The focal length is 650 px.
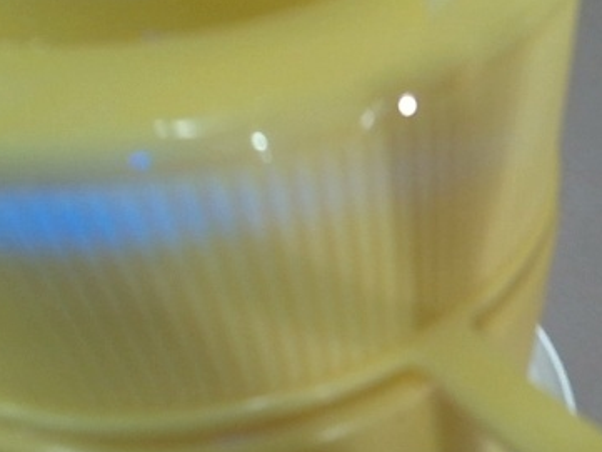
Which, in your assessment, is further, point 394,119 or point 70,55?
point 70,55

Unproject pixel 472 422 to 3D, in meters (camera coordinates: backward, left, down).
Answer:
(-0.088, -0.024, 0.028)

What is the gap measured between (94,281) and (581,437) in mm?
89

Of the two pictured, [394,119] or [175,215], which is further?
[394,119]

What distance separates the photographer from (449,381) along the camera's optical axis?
0.087m

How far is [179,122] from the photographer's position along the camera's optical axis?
98 mm

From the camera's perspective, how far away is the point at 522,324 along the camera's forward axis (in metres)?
0.227

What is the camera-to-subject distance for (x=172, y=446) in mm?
71

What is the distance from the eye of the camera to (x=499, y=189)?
184 millimetres

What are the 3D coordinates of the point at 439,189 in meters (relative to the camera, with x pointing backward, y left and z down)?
(-0.118, -0.026, -0.007)

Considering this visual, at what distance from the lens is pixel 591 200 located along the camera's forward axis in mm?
260

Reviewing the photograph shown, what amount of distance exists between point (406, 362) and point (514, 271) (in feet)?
0.459

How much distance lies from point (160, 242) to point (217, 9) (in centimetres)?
8.1

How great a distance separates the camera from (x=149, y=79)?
4.64 inches

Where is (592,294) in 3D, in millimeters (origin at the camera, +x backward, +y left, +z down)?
(-265, -126, 29)

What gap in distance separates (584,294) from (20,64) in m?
0.228

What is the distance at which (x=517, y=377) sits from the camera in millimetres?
102

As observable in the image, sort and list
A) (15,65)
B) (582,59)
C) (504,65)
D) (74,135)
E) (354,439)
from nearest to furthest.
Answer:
(354,439) < (74,135) < (15,65) < (504,65) < (582,59)

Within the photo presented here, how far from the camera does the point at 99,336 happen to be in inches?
3.11

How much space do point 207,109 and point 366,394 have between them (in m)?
0.051

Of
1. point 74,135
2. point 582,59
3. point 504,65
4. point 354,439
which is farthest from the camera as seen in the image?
point 582,59

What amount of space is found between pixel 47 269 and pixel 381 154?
0.047m

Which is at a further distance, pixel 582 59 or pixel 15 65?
pixel 582 59
